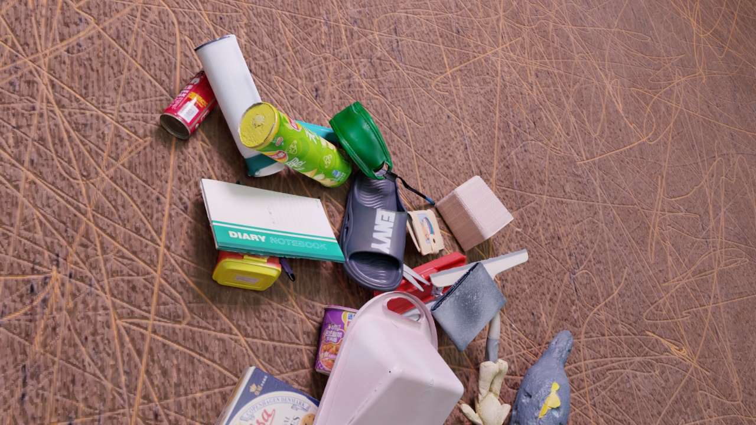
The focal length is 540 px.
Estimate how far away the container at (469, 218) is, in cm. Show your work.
Edges: (457, 187), (491, 236)
Physical size across the view ≈ 11.7 cm
Size in pixels = √((491 - 457)² + (236 - 187)²) = 60 px
Distance from the camera = focal length · physical size / size in pixels = 540 · 11.7 / 60 = 105.3 cm
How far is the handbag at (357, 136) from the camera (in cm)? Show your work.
Edges: (343, 109), (385, 178)
Physical size across the view ≈ 14.2 cm
Size in pixels = √((385 - 343)² + (178 - 109)²) = 81 px
Distance from the camera = focal length · physical size / size in pixels = 540 · 14.2 / 81 = 94.7 cm
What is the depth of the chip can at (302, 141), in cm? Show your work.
Edges: (243, 115), (346, 180)
Physical size across the view ≈ 19.6 cm
Size in pixels = √((346 - 243)² + (180 - 115)²) = 122 px
Distance from the camera = focal length · physical size / size in pixels = 540 · 19.6 / 122 = 86.8 cm
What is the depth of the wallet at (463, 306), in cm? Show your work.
Edges: (492, 278), (445, 332)
Physical size across the view ≈ 11.7 cm
Size in pixels = √((492 - 445)² + (332 - 278)²) = 72 px
Distance from the camera = focal length · physical size / size in pixels = 540 · 11.7 / 72 = 87.8 cm
